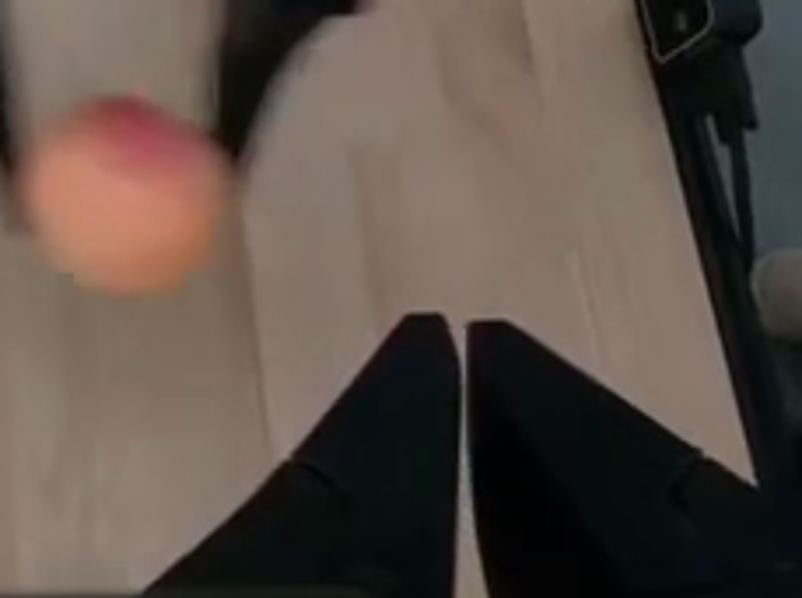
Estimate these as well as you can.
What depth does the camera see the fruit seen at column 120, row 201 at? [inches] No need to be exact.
~11 inches
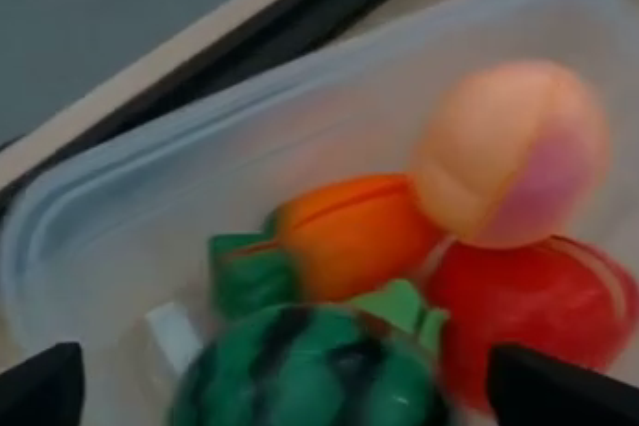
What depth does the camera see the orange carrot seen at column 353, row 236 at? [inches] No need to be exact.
~7 inches
